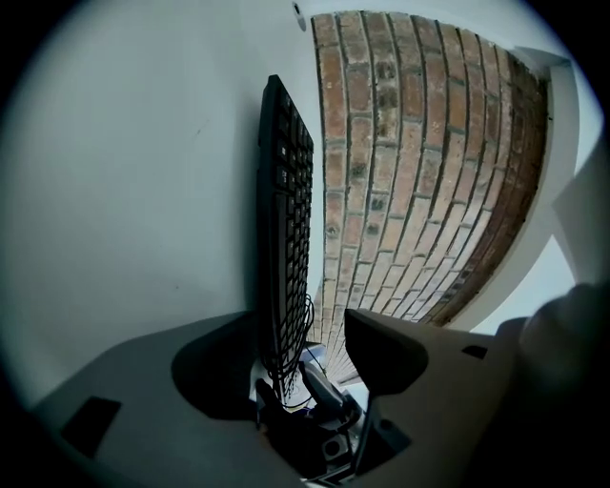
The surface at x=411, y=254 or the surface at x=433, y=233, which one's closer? the surface at x=433, y=233
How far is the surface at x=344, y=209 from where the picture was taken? approximately 47.5 cm
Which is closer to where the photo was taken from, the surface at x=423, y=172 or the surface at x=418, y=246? the surface at x=423, y=172
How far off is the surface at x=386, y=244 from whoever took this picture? approximately 51.4 cm
